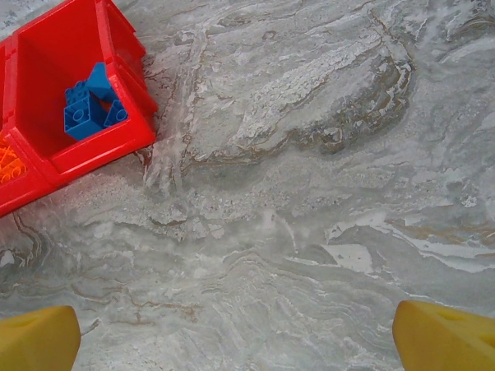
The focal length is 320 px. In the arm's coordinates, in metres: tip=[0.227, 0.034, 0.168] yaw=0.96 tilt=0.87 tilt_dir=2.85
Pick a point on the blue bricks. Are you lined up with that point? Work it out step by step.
Blue bricks: at (90, 105)
Where the gripper would land if lowered straight down: (313, 320)
Gap right in the picture ≈ -0.202 m
Gap up in the picture ≈ 0.217 m
Picture right, in the arm's axes = (cos(yaw), sin(yaw)) = (cos(0.96), sin(0.96)) = (0.574, 0.819)
Picture up, in the arm's axes = (-sin(yaw), cos(yaw)) = (-0.819, 0.574)
Move = gap right × picture right + gap up × picture up = -0.202 × (0.574, 0.819) + 0.217 × (-0.819, 0.574) = (-0.294, -0.041) m
Goal = tip + move = (0.227, 0.034) + (-0.294, -0.041) = (-0.067, -0.007) m
Distance to move = √((-0.294)² + (-0.041)²) = 0.297 m
Lined up (within 0.02 m)? 0.297 ≥ 0.02, so no
